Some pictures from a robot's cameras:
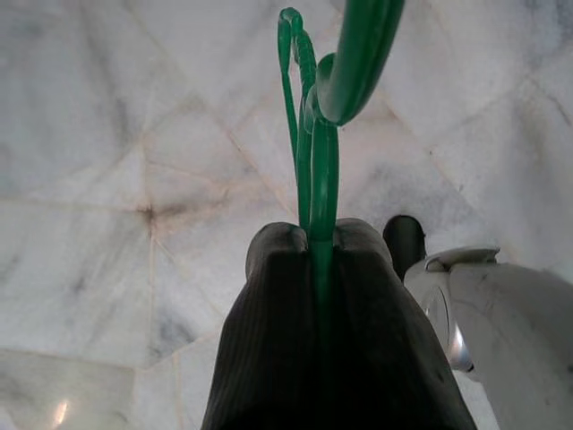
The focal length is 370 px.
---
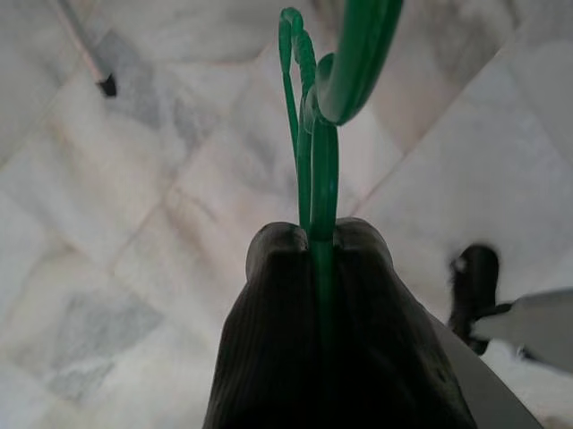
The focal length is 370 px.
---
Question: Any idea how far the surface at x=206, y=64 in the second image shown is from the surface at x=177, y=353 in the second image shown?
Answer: Around 52.6 cm, point to point.

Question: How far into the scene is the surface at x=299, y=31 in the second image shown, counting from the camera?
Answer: It's 13.1 cm away.

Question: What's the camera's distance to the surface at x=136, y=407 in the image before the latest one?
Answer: 69.9 cm.

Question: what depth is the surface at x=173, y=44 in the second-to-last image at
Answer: Looks like 66.3 cm.

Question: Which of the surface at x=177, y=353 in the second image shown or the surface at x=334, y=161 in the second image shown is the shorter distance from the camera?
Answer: The surface at x=334, y=161 in the second image shown is in front.

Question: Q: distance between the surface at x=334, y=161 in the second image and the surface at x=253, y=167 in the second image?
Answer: Roughly 56.9 cm.

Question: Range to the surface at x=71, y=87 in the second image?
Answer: 64.6 cm.

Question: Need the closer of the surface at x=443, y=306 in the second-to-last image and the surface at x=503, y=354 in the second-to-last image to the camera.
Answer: The surface at x=503, y=354 in the second-to-last image is the nearer one.

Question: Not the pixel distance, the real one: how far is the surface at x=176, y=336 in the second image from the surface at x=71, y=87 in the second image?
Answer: approx 49.2 cm

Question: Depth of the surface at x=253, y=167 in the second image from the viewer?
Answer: I'd say 64.0 cm.

